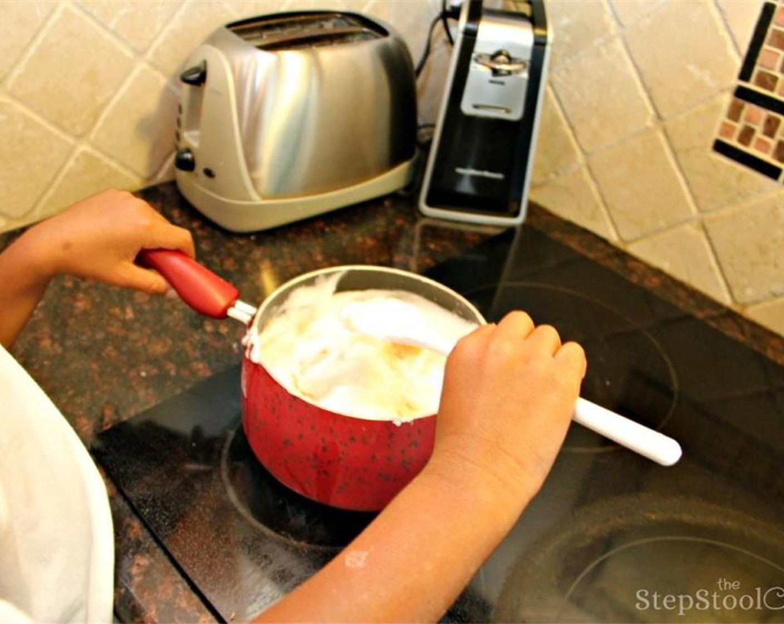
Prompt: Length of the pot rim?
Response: 0.167m

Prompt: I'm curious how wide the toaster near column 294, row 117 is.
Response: 0.236m

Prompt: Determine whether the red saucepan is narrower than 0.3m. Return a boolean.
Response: true

